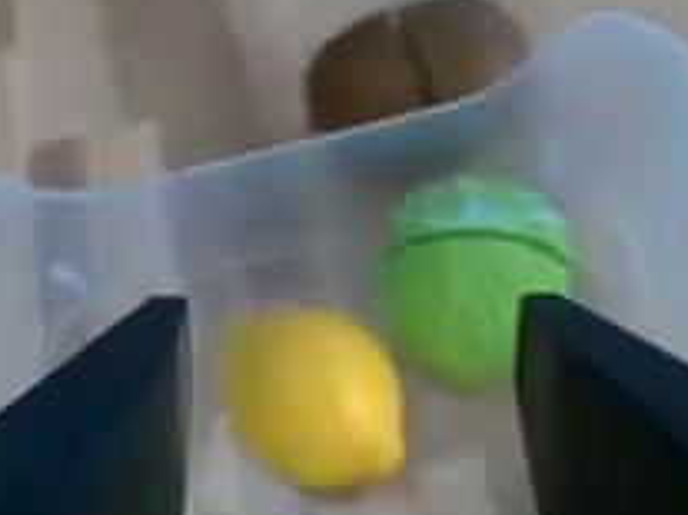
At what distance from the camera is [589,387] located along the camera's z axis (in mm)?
89

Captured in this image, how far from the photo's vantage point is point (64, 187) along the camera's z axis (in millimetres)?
339

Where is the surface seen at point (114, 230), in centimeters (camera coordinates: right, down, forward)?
(-7.2, -0.8, 33.3)

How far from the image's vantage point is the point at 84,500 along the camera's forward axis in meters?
0.066

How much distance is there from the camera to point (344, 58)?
1.003ft

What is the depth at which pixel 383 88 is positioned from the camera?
0.963ft

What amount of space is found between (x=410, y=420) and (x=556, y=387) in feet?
0.694

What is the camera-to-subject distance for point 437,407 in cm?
30.6

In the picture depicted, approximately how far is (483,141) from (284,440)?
11.3 cm

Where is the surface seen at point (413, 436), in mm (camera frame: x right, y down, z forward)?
(18, 48, 304)

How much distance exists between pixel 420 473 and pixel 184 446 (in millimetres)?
209

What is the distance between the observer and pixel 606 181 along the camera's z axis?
0.320 meters

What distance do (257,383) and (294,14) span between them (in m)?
0.132

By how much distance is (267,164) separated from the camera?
13.16 inches

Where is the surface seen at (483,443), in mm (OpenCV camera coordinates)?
(37, 49, 301)

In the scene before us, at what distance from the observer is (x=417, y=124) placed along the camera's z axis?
1.090 ft
